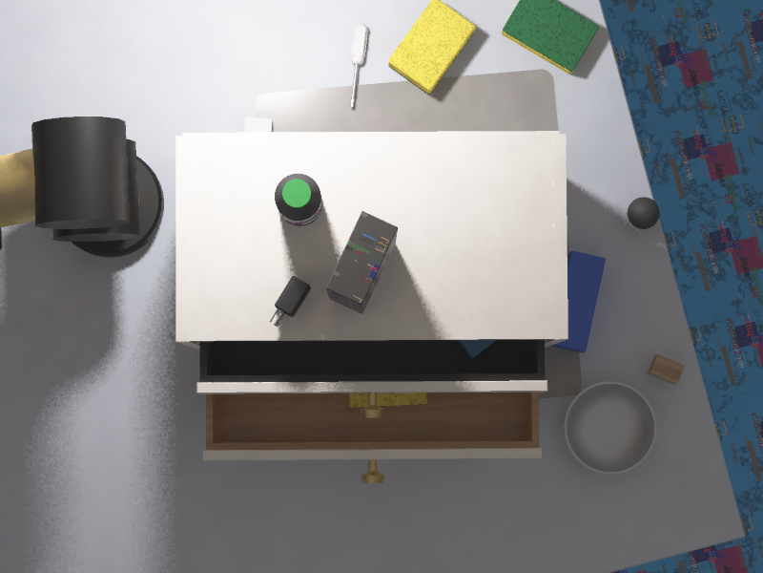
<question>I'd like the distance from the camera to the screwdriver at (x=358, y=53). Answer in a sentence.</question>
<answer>From the lens, the screwdriver at (x=358, y=53) is about 2.50 m away.</answer>
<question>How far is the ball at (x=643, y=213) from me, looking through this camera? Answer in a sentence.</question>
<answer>From the lens, the ball at (x=643, y=213) is about 2.46 m away.</answer>
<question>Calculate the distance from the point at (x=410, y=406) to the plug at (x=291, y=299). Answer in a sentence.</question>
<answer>Between the point at (x=410, y=406) and the plug at (x=291, y=299), the distance is 0.27 m.</answer>
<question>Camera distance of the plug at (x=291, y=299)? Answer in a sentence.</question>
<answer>In this image, the depth of the plug at (x=291, y=299) is roughly 2.18 m.</answer>
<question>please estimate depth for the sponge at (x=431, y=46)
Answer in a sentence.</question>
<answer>In this image, the depth of the sponge at (x=431, y=46) is roughly 2.48 m.</answer>
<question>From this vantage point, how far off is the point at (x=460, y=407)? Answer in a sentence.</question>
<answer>The point at (x=460, y=407) is at a depth of 2.38 m.</answer>
